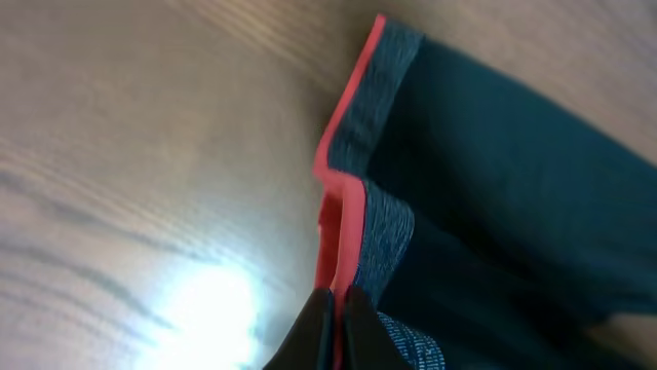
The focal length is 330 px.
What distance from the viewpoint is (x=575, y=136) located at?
33.9 centimetres

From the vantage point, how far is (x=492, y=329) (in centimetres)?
30.5

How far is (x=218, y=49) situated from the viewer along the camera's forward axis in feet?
0.95

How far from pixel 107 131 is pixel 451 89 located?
1.013ft

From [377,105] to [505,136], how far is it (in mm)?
132

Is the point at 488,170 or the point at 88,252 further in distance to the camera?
the point at 488,170

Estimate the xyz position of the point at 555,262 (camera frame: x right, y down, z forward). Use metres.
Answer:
(0.225, 0.077, 0.330)

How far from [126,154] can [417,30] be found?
11.20 inches

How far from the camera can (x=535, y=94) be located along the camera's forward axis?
0.33 meters

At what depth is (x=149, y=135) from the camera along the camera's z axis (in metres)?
0.28

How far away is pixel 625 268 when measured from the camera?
1.103ft

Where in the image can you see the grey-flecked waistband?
(380, 236)

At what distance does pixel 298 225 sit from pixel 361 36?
184 mm

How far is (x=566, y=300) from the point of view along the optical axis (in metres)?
0.33

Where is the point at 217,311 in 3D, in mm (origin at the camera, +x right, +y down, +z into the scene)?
(-98, 109, 287)

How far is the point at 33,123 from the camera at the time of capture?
0.27 metres
